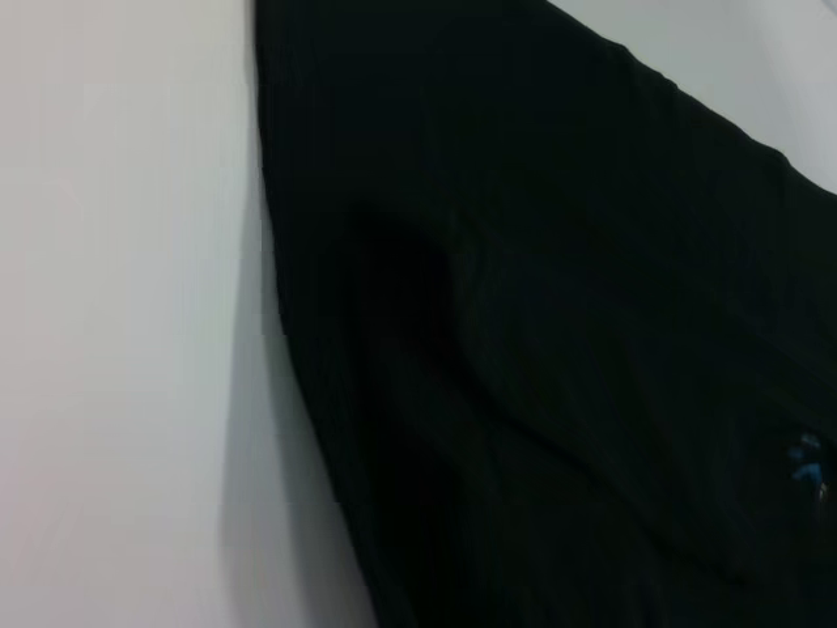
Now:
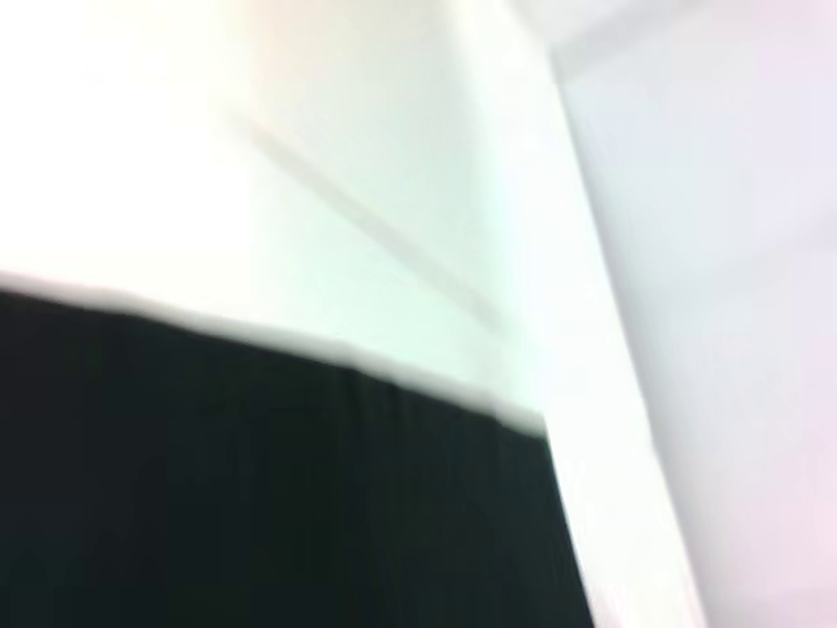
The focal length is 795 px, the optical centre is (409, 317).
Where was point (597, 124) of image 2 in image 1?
out of view
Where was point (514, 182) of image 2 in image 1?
out of view
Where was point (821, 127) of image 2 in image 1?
out of view
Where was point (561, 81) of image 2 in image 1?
out of view
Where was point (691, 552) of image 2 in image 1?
out of view
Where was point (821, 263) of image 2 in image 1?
out of view
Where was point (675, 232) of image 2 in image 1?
out of view
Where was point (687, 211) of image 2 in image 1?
out of view
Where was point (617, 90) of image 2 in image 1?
out of view
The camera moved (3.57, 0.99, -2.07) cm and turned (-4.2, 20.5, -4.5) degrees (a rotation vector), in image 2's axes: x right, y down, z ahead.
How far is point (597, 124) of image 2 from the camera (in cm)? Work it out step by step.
Match in image 1: out of view, so can't triangulate
Depth by eye ~ 107.3 cm
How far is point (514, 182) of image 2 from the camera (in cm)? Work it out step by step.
Match in image 1: out of view, so can't triangulate
Depth by eye ~ 77.3 cm
